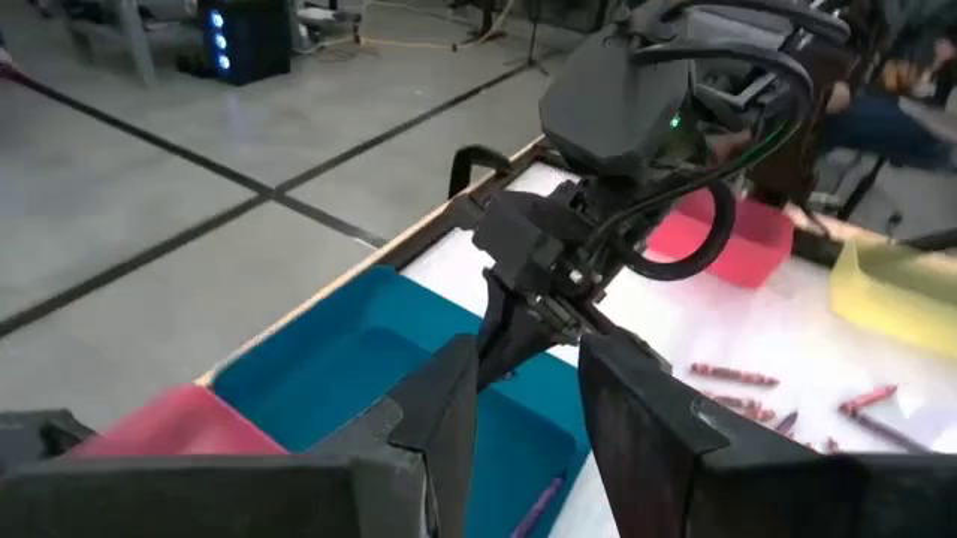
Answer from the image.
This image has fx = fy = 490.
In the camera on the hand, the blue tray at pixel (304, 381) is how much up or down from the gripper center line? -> I'd say 7.1 inches down.
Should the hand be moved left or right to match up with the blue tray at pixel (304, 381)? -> The blue tray at pixel (304, 381)? left.
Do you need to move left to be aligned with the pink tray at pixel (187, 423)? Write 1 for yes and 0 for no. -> 1
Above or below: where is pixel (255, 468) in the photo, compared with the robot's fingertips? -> Pixel (255, 468) appears below the robot's fingertips in the photo.
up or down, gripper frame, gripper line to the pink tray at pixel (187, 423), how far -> 6.3 inches down in the tool frame.
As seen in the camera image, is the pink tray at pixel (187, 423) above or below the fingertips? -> The pink tray at pixel (187, 423) appears below the fingertips in the camera image.
